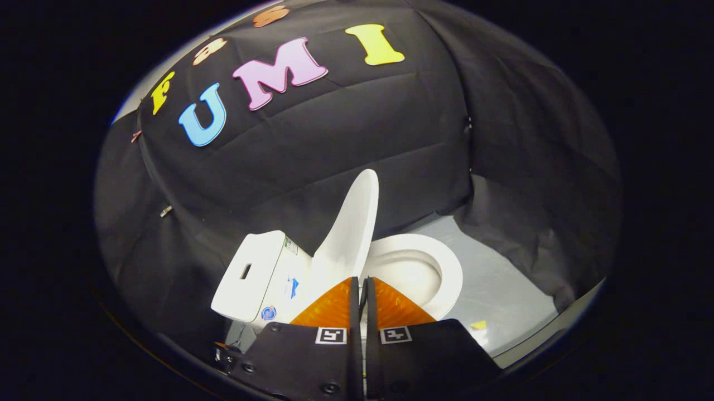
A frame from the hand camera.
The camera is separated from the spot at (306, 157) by 0.75m.
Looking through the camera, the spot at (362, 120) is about 0.67m away.
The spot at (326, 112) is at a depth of 0.63m.
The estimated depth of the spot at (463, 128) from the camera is 0.71m.
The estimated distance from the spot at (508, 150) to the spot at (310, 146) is 0.88m.
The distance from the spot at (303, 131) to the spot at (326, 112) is 0.13m.
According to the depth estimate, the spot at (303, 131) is 0.67m from the camera.
